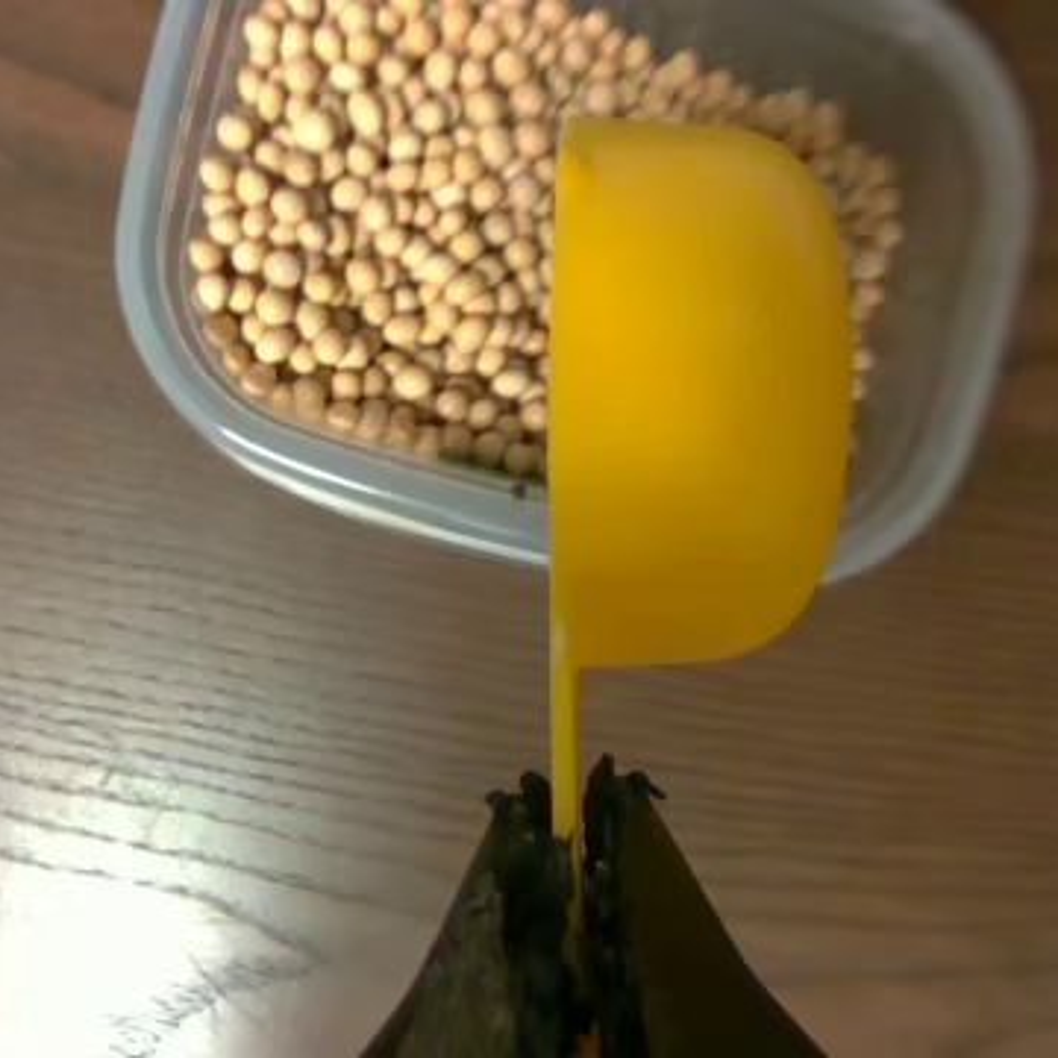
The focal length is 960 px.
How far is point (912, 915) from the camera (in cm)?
26.6
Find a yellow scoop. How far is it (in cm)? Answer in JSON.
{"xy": [703, 289], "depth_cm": 9.4}
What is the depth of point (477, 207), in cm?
18.6
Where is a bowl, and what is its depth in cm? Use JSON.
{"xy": [891, 57], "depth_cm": 18.2}
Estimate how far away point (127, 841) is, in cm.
24.0
